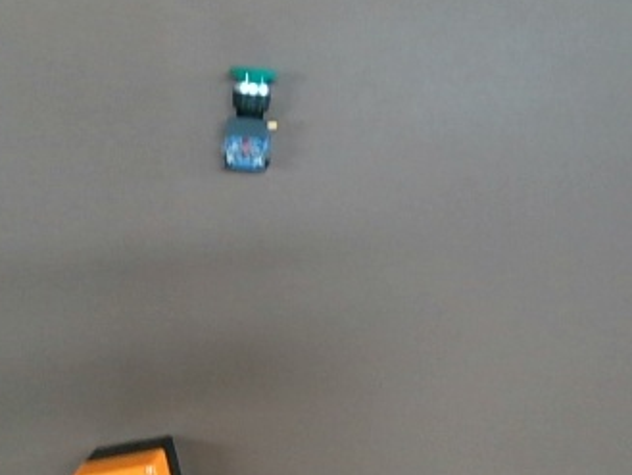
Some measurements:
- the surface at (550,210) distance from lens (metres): 0.605
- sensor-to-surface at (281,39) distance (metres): 0.595
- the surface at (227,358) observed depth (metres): 0.634
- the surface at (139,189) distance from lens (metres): 0.617
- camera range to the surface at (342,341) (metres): 0.628
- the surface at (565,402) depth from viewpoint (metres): 0.627
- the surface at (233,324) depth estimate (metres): 0.629
